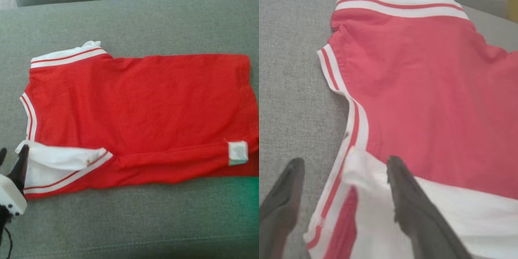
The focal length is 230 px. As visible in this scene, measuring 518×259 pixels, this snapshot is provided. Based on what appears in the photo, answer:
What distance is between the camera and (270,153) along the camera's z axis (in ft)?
0.438

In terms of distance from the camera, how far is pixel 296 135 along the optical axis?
14.7cm

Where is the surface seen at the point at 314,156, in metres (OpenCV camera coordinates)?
(-0.049, 0.018, 0.145)

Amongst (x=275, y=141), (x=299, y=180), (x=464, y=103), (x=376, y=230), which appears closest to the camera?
(x=299, y=180)

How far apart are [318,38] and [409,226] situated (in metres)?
0.182

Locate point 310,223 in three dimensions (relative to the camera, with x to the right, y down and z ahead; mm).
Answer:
(-44, 54, 124)

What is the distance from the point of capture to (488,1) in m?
0.600

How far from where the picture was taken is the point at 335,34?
0.627 ft

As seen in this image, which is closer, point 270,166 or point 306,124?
point 270,166

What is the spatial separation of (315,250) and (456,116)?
147 mm

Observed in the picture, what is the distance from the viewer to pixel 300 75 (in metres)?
0.172

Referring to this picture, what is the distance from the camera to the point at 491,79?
0.871 feet

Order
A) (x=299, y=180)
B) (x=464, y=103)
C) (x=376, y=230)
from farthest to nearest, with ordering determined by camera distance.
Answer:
(x=464, y=103)
(x=376, y=230)
(x=299, y=180)

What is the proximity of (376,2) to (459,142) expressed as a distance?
0.482 ft

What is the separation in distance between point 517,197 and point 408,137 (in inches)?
4.18

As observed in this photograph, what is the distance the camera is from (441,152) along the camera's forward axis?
0.588 feet

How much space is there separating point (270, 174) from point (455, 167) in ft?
0.430

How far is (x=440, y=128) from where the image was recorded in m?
0.188

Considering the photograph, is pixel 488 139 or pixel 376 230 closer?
pixel 376 230

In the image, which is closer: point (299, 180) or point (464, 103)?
point (299, 180)

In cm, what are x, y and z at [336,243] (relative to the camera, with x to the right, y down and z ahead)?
(-2.7, 6.1, 11.7)

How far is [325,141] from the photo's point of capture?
0.154 meters

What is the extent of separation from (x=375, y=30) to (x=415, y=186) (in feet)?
0.539
